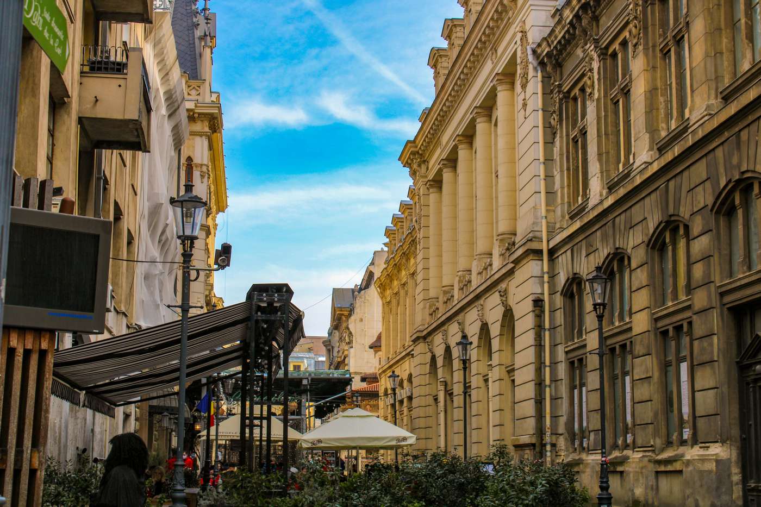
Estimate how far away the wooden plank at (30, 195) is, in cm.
923.4
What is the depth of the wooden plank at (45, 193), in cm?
946.9
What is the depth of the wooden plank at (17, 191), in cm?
888.3
